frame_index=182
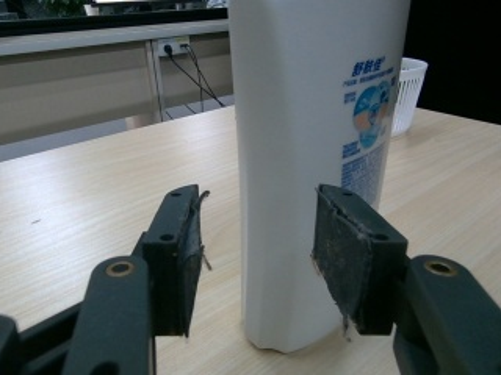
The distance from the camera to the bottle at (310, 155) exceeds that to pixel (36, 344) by 8 cm.
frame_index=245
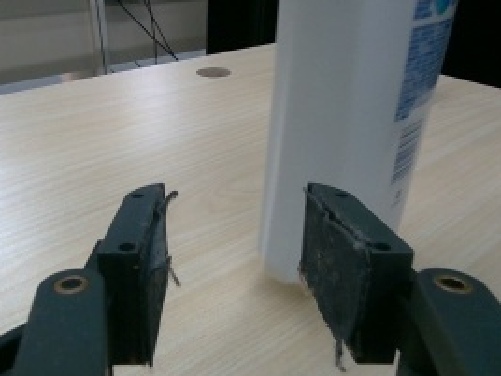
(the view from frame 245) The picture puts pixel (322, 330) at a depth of 20 cm.
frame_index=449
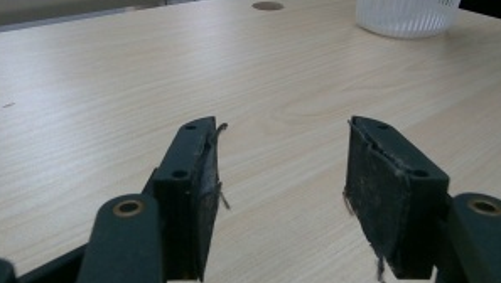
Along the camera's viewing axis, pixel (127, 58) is 37 cm out.
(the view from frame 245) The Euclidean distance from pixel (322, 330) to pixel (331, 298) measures 12 cm.
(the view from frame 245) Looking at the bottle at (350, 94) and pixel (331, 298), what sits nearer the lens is pixel (331, 298).
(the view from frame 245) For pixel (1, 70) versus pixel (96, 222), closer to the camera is pixel (96, 222).
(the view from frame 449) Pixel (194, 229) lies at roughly 7 cm from the camera.
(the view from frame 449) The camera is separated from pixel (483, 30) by 49 cm.
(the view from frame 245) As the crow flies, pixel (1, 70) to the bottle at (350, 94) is 146 cm.
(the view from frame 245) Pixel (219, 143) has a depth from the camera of 38 cm.
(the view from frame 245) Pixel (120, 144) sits 36 cm from the camera.
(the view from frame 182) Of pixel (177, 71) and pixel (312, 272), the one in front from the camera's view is pixel (312, 272).
